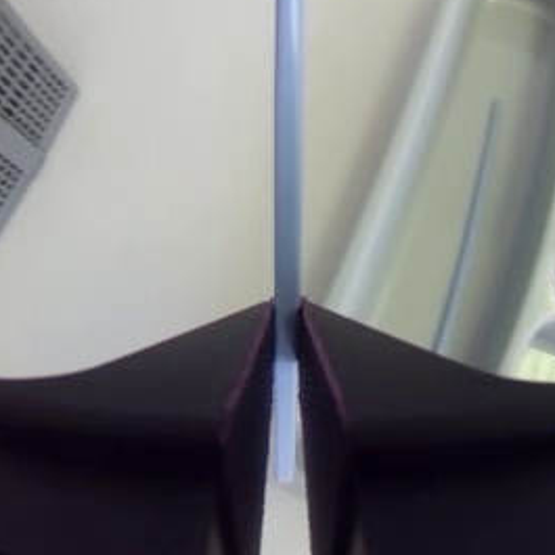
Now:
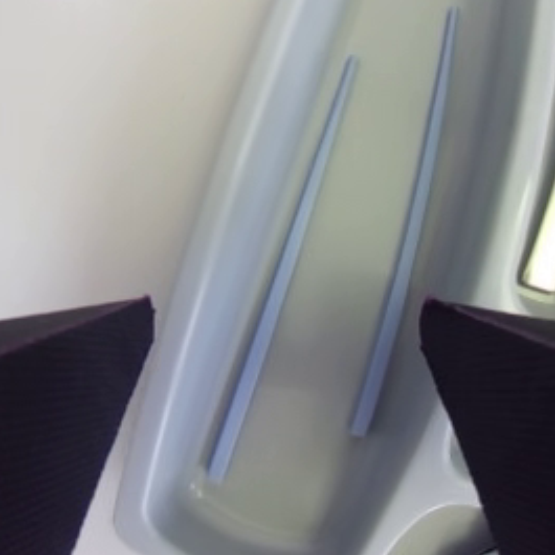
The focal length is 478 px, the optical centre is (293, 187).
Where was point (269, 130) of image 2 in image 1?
[400, 175]
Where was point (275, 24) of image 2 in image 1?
[407, 106]
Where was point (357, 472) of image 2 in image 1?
hidden
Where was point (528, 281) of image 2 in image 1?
out of view
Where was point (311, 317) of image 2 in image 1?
[408, 312]
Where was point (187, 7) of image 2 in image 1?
[322, 85]
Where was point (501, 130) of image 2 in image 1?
[545, 187]
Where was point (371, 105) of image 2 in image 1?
[456, 169]
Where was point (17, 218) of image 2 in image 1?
[171, 227]
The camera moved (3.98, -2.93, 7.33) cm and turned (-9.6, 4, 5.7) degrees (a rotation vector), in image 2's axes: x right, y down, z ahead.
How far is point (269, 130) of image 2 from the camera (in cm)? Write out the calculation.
Same point in image 1: (400, 175)
Lens distortion: small
Corrected for the turn = (400, 175) rotated by (9.6, -4, -5.7) degrees = (361, 85)
Shift in x = 361 - 269 = 92 px
Pixels from centre = 361 - 293 = 68 px
Depth = (focal length * move right - pixels from centre * move ahead) / shift = (478 * 3.98 - 68 * 7.33) / 92 = (1902.44 - 498.44) / 92 = 1404 / 92 = 15.3 cm
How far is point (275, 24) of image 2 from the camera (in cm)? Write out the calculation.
Same point in image 1: (407, 106)
Lens distortion: too large to triangulate
Depth by eye: about 14.5 cm
